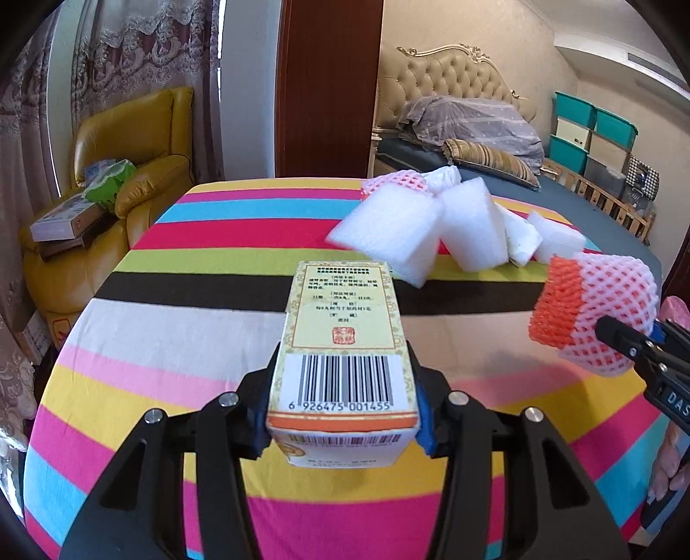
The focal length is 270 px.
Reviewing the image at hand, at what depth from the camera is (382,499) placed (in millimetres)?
100

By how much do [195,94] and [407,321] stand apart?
5.678ft

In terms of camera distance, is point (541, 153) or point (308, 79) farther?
point (541, 153)

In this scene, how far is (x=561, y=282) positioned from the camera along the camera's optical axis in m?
0.10

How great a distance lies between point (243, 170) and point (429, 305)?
1.44 meters

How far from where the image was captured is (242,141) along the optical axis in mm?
1220

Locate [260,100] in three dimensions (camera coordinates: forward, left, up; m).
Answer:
(1.097, 0.437, 0.951)

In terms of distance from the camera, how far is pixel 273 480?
106mm

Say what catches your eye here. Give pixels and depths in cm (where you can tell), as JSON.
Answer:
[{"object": "orange net", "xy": [556, 306]}, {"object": "dark wooden column", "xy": [327, 86], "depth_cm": 54.9}, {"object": "barcode", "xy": [346, 382], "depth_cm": 8.8}, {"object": "yellow armchair", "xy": [130, 142]}, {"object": "striped tablecloth", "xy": [173, 345], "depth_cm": 16.3}]

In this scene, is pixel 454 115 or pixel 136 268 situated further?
pixel 454 115

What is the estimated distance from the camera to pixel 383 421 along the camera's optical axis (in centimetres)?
7.7

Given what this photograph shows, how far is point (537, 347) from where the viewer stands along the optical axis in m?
0.18

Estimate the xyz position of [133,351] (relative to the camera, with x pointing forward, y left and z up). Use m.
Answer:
(0.153, 0.162, -0.053)

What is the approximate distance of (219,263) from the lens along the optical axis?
23.9 cm

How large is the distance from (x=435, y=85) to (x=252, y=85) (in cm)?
137.4

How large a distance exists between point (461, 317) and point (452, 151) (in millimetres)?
1282

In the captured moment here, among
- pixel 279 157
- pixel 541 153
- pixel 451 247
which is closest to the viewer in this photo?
pixel 451 247

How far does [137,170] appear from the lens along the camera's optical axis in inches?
31.09
